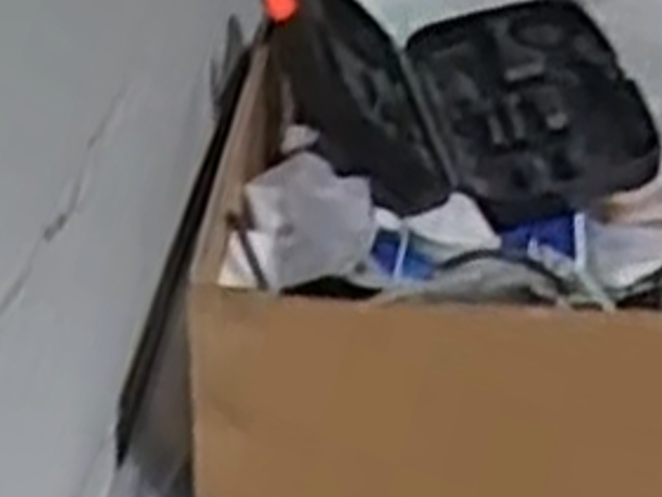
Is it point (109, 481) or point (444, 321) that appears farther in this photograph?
point (109, 481)

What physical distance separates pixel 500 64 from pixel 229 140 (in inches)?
9.05

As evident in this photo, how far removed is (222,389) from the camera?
38.55 inches

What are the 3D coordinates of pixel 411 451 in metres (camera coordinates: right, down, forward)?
(0.044, 0.112, 0.985)

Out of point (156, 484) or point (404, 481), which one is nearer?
point (404, 481)

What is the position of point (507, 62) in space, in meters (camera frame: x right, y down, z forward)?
(0.127, -0.134, 1.302)

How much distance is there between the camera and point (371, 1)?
1.377 metres

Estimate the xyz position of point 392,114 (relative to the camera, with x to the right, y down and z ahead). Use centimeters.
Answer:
(4.1, -9.2, 122.8)

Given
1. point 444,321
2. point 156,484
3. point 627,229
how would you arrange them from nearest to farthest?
1. point 444,321
2. point 156,484
3. point 627,229

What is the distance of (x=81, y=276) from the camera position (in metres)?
1.082

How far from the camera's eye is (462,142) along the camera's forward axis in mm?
1263

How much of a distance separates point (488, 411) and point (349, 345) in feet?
0.273

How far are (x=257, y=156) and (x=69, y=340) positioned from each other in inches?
8.17

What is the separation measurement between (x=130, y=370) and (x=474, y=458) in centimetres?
26.5

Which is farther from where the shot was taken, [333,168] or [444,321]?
[333,168]

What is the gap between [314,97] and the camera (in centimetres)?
120.3

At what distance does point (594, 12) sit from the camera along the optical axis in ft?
4.449

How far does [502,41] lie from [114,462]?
434 mm

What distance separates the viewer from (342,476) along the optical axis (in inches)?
39.51

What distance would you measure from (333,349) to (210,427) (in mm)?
96

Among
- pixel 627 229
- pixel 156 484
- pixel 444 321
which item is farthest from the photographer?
pixel 627 229

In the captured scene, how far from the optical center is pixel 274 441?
996mm

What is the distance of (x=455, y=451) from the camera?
98.1cm
